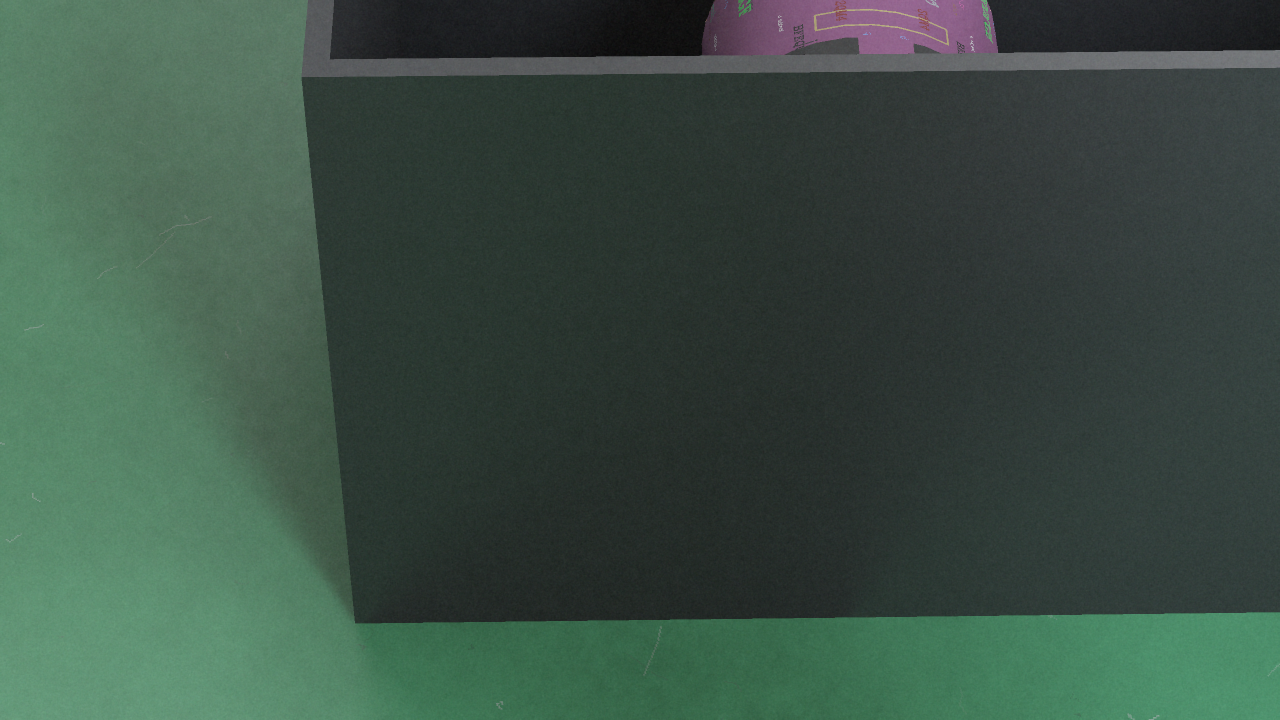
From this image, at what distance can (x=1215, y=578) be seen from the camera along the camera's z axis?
73.9 centimetres

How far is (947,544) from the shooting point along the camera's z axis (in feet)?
2.390

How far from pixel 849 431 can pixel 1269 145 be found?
11.7 centimetres

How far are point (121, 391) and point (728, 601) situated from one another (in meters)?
0.169

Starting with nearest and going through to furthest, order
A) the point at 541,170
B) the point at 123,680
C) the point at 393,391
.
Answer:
the point at 541,170 → the point at 393,391 → the point at 123,680

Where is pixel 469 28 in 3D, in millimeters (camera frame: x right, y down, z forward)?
(-47, -91, 867)

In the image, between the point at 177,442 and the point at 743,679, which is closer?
the point at 743,679

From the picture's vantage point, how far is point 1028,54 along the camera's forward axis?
0.628 metres

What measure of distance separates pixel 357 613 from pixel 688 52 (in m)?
0.212

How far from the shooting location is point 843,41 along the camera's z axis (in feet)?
2.422

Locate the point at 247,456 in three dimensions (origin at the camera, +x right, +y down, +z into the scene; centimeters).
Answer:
(-9.7, 2.4, 78.2)

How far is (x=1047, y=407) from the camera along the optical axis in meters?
0.696

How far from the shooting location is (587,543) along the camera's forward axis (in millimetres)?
726

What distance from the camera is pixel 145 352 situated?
807 millimetres

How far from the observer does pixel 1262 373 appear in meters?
0.689

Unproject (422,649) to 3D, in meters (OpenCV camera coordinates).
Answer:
(-0.051, 0.068, 0.740)

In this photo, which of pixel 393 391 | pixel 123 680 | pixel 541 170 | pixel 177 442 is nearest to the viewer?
pixel 541 170

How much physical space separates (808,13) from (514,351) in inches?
4.96

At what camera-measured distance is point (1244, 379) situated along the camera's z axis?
0.690m

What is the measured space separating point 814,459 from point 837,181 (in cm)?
8.5

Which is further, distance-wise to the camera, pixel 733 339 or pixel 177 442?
pixel 177 442

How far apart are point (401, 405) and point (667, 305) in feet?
0.214
